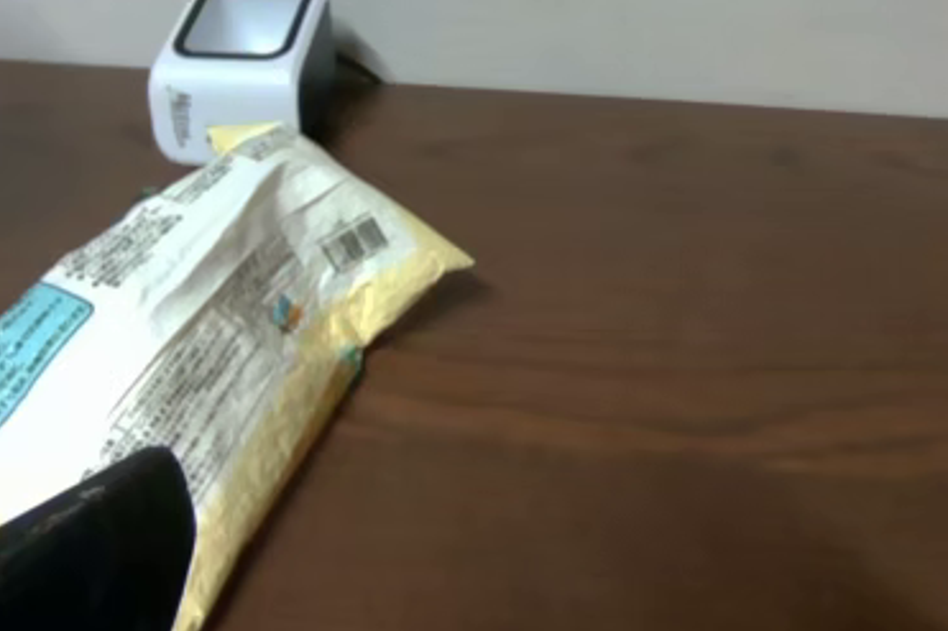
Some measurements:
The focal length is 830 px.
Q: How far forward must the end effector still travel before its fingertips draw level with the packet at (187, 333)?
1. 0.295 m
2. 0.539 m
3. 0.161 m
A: 3.
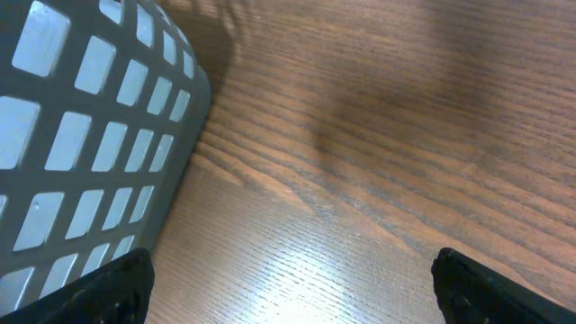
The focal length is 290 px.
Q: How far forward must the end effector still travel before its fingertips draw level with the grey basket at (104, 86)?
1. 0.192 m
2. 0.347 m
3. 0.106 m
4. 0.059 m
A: 4.
